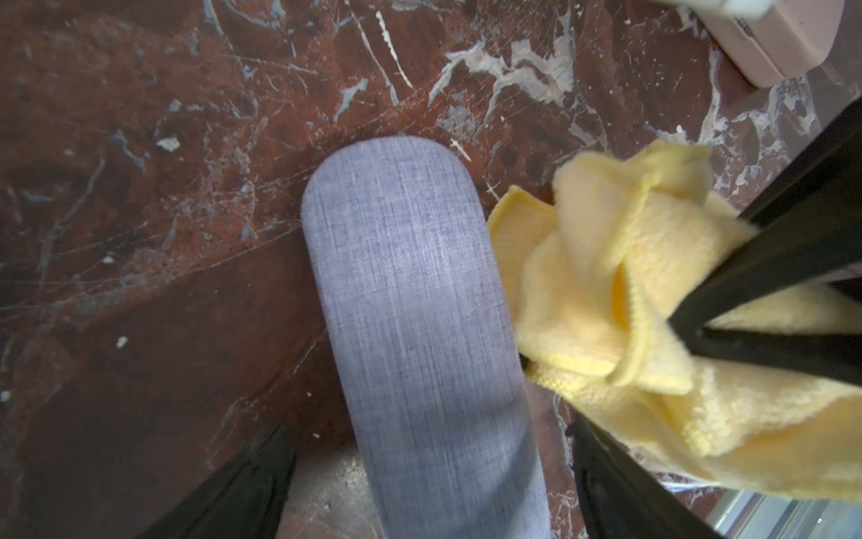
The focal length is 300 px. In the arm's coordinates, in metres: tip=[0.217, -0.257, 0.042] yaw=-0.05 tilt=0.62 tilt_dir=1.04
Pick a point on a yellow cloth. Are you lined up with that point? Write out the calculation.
Yellow cloth: at (603, 259)
Going straight down, the gripper lands at: (430, 439)
Gap right in the image: about 0.045 m
Gap up in the image: about 0.052 m
Image right, in the arm's axes = (cos(yaw), sin(yaw)) = (cos(-0.05), sin(-0.05)) = (0.999, -0.050)
Image up, in the arm's axes = (-sin(yaw), cos(yaw)) = (0.050, 0.999)
Move = gap right * image right + gap up * image up = 0.045 * (0.999, -0.050) + 0.052 * (0.050, 0.999) = (0.048, 0.050) m
Target = tip + move = (0.217, -0.257) + (0.048, 0.050) = (0.265, -0.207) m
Distance to move = sqrt(0.048^2 + 0.050^2) = 0.069 m
Lined up (within 0.02 m)? 0.069 >= 0.02, so no
